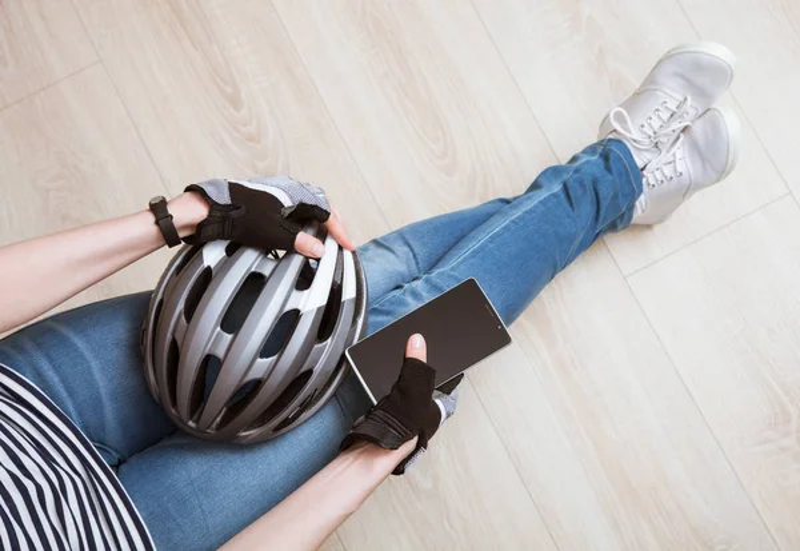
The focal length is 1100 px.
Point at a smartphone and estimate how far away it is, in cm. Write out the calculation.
Position in the image: (443, 334)
Opposite edges: (354, 370), (498, 314)
Apparent size = √((498 - 354)² + (370 - 314)²) = 155 px
Real size ≈ 16.0 cm
Distance from the camera = focal length × real size / apparent size = 1100 × 16.0 / 155 = 113.5 cm
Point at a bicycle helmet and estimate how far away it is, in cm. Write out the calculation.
Position in the image: (251, 336)
Opposite edges: (150, 390), (363, 278)
Apparent size = √((363 - 150)² + (390 - 278)²) = 241 px
Real size ≈ 23.0 cm
Distance from the camera = focal length × real size / apparent size = 1100 × 23.0 / 241 = 105.0 cm
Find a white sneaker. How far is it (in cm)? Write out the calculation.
Position in the image: (671, 99)
Opposite edges: (623, 140), (727, 48)
Apparent size = √((727 - 623)² + (140 - 48)²) = 139 px
Real size ≈ 16.9 cm
Distance from the camera = focal length × real size / apparent size = 1100 × 16.9 / 139 = 133.7 cm
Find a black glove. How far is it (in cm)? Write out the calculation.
Position in the image: (259, 211)
Opposite edges: (184, 239), (330, 207)
Apparent size = √((330 - 184)² + (239 - 207)²) = 149 px
Real size ≈ 14.3 cm
Distance from the camera = focal length × real size / apparent size = 1100 × 14.3 / 149 = 105.6 cm
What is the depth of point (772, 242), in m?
1.372
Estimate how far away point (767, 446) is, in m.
1.344
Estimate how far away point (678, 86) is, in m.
1.339
